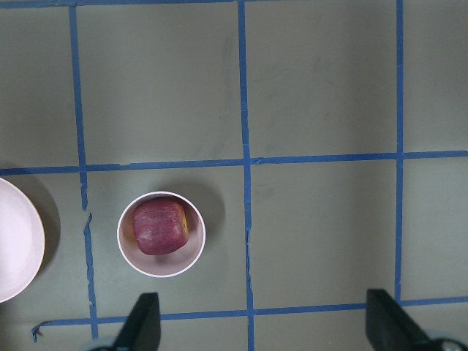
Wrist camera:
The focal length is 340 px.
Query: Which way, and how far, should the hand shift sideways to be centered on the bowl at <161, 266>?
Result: Best guess: 11.9 centimeters left.
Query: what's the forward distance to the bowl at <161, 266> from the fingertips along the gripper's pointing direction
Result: 31.2 centimeters forward.
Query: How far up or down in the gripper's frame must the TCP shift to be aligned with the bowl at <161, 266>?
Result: It's 10.3 centimeters down.
